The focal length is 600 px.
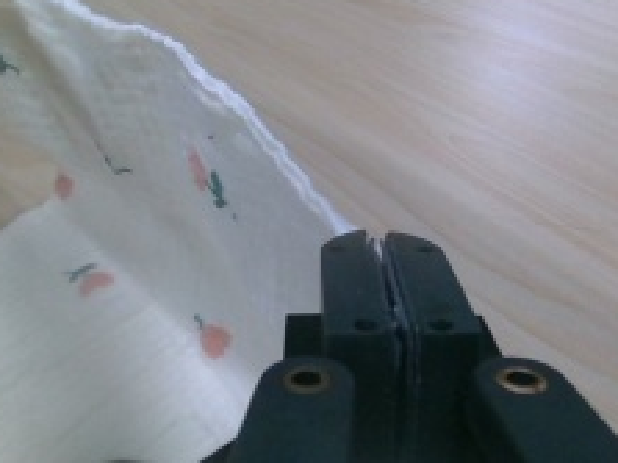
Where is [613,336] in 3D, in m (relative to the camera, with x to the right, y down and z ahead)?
(0.117, 0.040, 0.226)

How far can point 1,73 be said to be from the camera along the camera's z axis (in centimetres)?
24.3

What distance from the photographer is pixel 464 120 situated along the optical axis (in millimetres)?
322

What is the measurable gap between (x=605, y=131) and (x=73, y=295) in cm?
27.4

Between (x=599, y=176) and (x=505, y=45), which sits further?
(x=505, y=45)

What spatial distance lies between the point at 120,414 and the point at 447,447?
20.0 cm

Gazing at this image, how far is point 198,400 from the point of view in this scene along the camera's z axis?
0.243m

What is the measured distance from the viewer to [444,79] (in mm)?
349

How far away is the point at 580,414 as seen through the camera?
0.201 ft

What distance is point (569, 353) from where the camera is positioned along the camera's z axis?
0.740ft

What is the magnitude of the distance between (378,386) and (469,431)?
0.041 feet

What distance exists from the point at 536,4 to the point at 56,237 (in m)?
0.319

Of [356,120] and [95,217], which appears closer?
[95,217]

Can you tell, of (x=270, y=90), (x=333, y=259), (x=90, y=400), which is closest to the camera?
(x=333, y=259)

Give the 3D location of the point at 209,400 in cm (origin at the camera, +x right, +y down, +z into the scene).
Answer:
(-4.0, 6.8, 24.2)

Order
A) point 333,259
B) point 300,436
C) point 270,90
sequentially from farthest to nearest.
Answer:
point 270,90, point 333,259, point 300,436

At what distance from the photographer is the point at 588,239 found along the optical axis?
0.257 metres

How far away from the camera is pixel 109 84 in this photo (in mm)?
205

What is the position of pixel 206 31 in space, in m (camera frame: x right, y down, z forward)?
(-0.073, -0.142, 0.435)

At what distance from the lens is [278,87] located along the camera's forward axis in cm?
37.5

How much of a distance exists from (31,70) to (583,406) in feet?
0.762

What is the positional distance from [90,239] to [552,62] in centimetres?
27.2

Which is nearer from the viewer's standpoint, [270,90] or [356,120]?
[356,120]
